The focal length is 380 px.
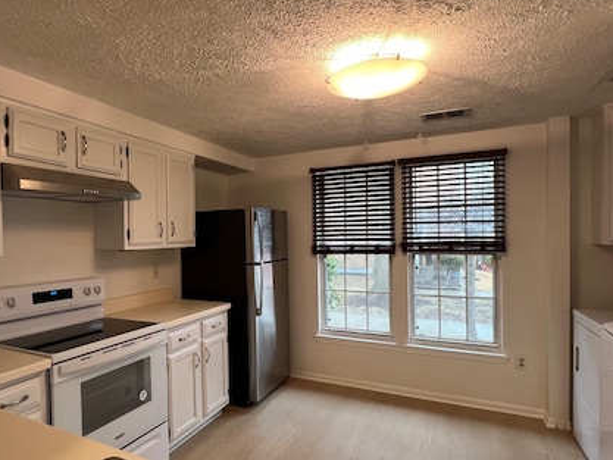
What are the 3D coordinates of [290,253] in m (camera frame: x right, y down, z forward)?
(-0.19, 0.26, 3.96)

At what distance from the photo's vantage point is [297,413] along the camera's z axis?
308 centimetres

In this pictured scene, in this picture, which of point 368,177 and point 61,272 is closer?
point 61,272

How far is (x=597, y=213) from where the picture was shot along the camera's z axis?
3.01 metres

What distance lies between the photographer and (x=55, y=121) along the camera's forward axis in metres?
2.06

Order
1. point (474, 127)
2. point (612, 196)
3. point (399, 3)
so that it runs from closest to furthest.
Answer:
point (399, 3) < point (612, 196) < point (474, 127)

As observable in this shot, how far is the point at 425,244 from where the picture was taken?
348cm

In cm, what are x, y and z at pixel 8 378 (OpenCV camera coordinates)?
(-125, 62, 143)

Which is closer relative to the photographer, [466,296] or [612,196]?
[612,196]

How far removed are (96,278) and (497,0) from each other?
2.68 m

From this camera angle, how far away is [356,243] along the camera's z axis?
147 inches

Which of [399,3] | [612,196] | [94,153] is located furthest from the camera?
[612,196]

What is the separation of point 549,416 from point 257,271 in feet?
8.24

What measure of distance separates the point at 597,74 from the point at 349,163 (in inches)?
74.0

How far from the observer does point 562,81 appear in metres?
2.39

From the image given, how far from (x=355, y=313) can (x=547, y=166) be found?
1999 millimetres

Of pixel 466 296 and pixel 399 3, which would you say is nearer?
pixel 399 3

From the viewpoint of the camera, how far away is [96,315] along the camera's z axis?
8.07 ft

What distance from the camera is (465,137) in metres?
3.43

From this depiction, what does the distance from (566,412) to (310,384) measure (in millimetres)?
2040

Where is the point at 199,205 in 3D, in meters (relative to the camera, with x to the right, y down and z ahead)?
(-1.13, -0.25, 3.84)

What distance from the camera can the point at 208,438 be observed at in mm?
2650

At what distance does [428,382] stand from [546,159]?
6.79ft
